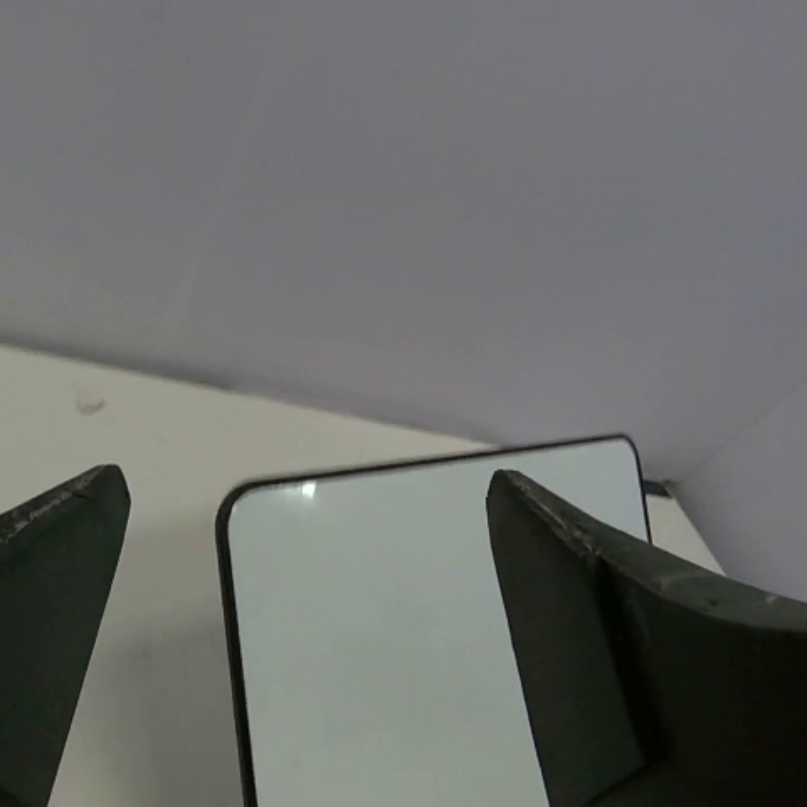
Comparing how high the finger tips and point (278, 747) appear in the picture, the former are higher.
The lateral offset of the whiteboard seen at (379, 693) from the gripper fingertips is 3.5 centimetres right.
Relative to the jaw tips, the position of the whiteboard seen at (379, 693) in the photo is lower.
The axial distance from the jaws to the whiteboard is 3.2 centimetres.
